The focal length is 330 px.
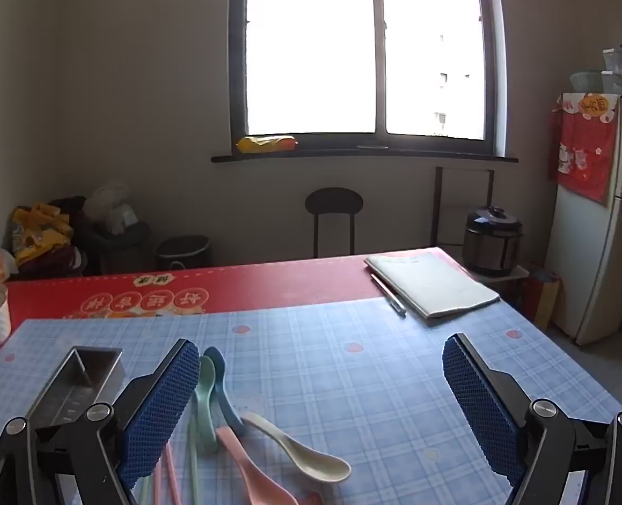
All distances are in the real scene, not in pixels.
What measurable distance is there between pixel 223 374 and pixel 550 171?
1.949 meters

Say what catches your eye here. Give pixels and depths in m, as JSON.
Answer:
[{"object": "blue checked mat", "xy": [377, 409], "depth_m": 0.348}]

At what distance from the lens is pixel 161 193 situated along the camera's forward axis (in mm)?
1318

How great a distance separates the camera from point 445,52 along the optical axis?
56.07 inches

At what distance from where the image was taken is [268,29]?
127.6cm

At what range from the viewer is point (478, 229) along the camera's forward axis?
1.269 meters

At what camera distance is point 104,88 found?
111.2 cm

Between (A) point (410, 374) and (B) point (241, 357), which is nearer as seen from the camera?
(A) point (410, 374)

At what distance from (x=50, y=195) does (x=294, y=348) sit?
132.7 centimetres

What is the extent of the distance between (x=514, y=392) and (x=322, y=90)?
156.4 cm

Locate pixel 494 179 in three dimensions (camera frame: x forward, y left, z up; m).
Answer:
(1.545, -0.974, 0.390)

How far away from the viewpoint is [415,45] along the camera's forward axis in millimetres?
1393

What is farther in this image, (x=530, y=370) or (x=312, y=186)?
(x=312, y=186)

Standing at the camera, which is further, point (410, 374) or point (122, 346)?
point (122, 346)

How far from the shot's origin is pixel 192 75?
118.1cm

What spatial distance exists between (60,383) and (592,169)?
6.602ft

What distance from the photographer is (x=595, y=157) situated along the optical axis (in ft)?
3.700

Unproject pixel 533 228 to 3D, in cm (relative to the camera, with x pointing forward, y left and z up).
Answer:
(165.8, -132.3, 14.7)
